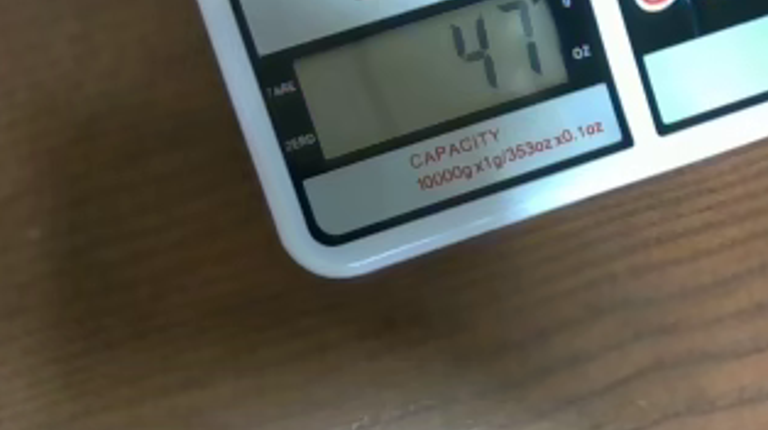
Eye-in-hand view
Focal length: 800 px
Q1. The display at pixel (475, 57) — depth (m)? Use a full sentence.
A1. The depth of the display at pixel (475, 57) is 0.154 metres.

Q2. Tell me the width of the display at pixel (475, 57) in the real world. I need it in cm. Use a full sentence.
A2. The display at pixel (475, 57) has a width of 1.9 centimetres.

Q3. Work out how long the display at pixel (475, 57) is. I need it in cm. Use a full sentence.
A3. Measured end to end, the display at pixel (475, 57) is approximately 5.1 centimetres.

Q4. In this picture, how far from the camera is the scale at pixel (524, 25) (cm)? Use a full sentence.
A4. In this image, the depth of the scale at pixel (524, 25) is roughly 15.5 centimetres.

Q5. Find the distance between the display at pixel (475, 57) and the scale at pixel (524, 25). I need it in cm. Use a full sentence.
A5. The distance separating the display at pixel (475, 57) and the scale at pixel (524, 25) is roughly 1.2 centimetres.

